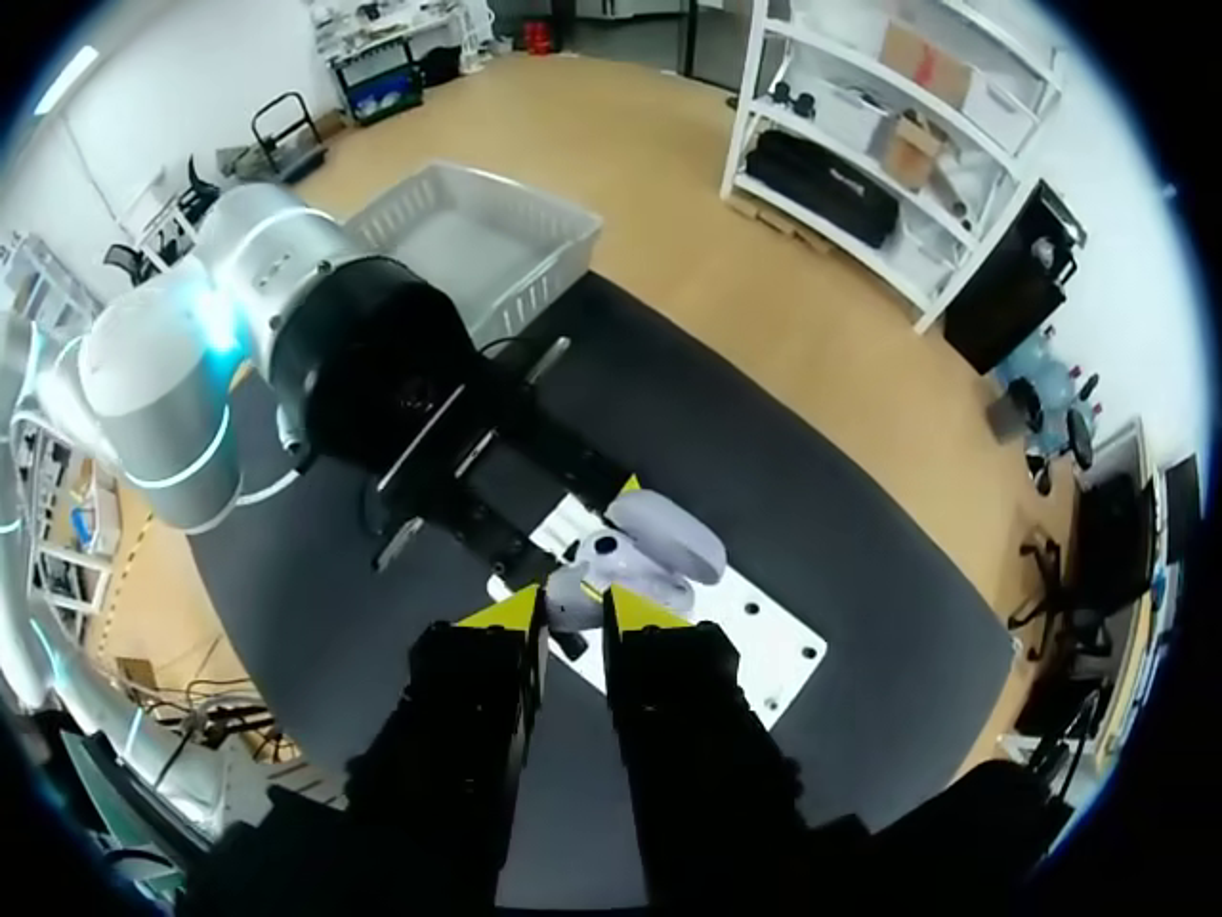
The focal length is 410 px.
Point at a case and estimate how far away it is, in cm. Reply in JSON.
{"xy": [659, 537], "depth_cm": 13.6}
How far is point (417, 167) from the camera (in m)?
1.785
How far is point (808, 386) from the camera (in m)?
1.263
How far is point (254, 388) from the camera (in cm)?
42.2
